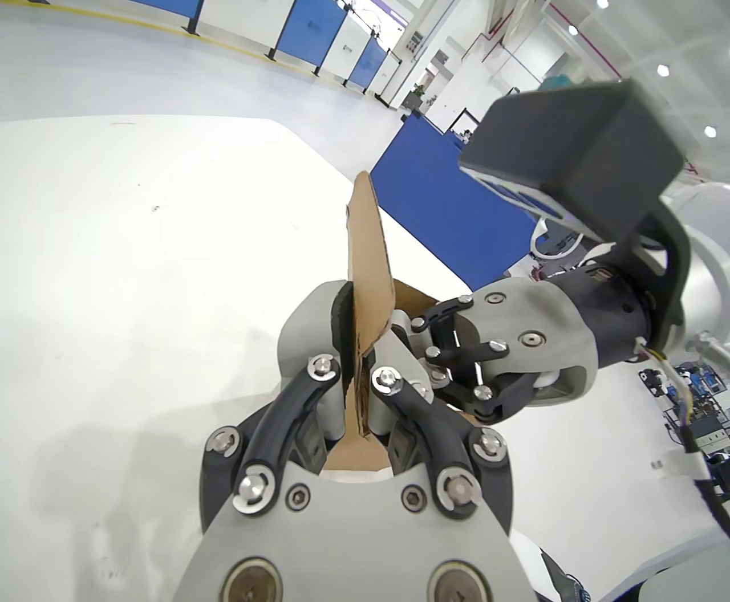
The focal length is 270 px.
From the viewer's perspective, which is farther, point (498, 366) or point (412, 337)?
point (412, 337)

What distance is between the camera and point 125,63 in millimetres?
1518

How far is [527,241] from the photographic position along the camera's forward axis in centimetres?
92.7

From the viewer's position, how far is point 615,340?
4.99 inches

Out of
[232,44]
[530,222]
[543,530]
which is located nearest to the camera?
[530,222]

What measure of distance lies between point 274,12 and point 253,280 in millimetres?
4558

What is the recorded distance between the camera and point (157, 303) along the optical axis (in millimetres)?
200

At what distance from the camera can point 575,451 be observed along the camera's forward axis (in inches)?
75.70

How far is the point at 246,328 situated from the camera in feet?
0.762

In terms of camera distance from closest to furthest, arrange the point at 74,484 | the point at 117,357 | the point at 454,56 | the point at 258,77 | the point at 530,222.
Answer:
the point at 74,484
the point at 117,357
the point at 530,222
the point at 258,77
the point at 454,56

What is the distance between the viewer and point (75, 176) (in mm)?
218

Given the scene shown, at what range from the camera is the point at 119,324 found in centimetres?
17.6

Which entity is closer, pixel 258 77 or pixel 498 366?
pixel 498 366

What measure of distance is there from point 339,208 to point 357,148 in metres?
3.251

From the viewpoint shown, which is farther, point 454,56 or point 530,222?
point 454,56

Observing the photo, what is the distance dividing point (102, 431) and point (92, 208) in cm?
18.4

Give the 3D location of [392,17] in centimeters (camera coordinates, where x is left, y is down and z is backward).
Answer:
(-76.3, -605.1, -528.6)

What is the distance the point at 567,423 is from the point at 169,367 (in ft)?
9.147

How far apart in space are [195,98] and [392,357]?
7.974 feet

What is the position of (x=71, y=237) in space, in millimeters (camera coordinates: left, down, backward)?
(210, -53, -188)

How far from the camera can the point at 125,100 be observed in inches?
51.76

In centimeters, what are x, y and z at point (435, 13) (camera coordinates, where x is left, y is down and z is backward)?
(-167.1, -616.6, -524.5)

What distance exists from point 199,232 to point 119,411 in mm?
178
